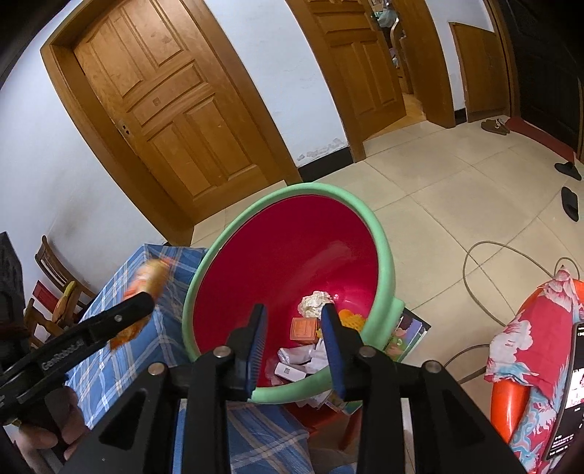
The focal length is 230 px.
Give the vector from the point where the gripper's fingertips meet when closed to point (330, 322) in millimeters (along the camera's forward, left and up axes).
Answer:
(-26, -17, 3)

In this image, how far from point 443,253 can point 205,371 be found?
0.858 m

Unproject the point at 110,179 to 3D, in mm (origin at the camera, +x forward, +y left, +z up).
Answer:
(976, 1109, 455)

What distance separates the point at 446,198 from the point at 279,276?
918mm

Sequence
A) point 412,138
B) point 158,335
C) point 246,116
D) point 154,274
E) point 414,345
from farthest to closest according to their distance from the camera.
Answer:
point 412,138
point 246,116
point 414,345
point 158,335
point 154,274

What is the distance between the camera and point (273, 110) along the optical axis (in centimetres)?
100.2

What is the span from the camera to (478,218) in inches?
27.45

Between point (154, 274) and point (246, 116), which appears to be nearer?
point (154, 274)

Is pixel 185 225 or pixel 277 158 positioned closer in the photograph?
pixel 277 158

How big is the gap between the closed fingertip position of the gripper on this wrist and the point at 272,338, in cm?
28.4

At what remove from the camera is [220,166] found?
1.361 meters

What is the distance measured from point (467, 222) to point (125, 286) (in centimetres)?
111.9

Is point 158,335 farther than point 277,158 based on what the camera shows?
No

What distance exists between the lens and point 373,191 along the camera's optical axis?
106.8 centimetres

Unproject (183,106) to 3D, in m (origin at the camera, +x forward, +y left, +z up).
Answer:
(1.027, 0.666, 0.896)

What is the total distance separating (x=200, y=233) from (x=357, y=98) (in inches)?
59.09

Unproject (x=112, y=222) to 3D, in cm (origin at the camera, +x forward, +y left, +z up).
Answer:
(116.4, 123.2, 21.6)

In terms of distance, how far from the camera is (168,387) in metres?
0.062

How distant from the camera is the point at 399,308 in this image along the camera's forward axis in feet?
0.547

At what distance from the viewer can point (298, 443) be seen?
0.159 m

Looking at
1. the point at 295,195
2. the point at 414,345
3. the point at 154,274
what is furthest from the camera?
the point at 414,345

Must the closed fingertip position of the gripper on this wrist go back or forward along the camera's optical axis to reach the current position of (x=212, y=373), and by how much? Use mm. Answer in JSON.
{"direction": "back", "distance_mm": 63}

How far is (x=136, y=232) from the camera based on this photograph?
127.7 cm

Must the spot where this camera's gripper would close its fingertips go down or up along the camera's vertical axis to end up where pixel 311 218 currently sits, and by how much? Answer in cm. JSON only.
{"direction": "up", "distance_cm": 8.3}

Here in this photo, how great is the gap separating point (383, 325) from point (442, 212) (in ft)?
2.949

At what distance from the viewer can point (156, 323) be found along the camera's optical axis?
223 mm
